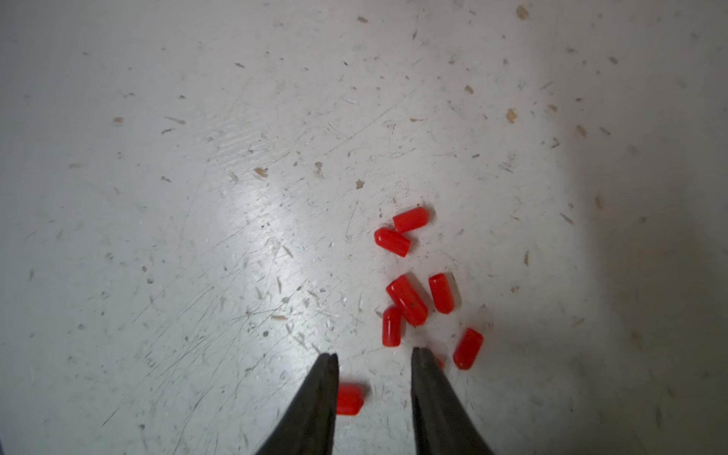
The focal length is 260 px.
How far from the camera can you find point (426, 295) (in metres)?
0.133

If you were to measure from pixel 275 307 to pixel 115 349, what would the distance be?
104 mm

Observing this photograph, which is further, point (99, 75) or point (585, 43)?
point (99, 75)

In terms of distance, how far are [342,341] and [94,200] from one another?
163 mm

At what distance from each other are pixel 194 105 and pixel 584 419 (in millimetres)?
255

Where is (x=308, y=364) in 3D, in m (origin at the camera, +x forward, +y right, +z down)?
(0.141, -0.032, 0.072)

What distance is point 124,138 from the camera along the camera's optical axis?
14.5cm

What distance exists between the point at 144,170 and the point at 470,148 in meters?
0.179

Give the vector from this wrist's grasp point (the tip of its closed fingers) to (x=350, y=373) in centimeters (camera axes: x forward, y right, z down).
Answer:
(4.4, -0.9, 2.5)

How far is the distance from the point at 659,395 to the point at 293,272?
0.192 meters

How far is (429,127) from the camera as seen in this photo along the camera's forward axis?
128mm

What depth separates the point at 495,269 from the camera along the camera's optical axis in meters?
0.129

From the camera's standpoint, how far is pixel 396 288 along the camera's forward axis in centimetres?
12.7

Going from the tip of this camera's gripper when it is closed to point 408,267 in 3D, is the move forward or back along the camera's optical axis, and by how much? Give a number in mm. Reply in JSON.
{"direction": "forward", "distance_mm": 38}

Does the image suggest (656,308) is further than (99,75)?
No

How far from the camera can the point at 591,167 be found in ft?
0.402

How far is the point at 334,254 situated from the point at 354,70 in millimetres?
89

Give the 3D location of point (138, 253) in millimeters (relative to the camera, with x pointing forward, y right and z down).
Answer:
(147, -132, 16)

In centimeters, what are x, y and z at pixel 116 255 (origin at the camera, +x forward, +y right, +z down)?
(14.9, -14.7, 1.7)

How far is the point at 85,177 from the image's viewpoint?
0.148 metres

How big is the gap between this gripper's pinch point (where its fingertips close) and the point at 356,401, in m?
0.053

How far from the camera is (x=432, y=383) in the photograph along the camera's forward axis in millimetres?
78

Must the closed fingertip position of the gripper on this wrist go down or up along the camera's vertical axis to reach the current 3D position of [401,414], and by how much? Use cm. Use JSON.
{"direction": "down", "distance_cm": 4.5}

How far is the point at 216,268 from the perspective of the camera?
143 millimetres
